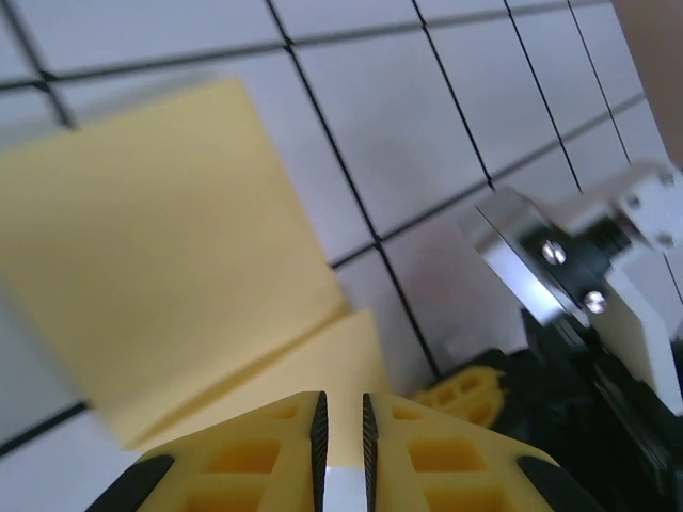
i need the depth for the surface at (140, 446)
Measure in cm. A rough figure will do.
14

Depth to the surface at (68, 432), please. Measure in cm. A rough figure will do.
13

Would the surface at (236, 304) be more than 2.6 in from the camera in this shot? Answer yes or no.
Yes

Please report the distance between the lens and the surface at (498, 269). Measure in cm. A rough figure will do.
13

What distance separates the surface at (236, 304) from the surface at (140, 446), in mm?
56

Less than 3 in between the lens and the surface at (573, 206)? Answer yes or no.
No

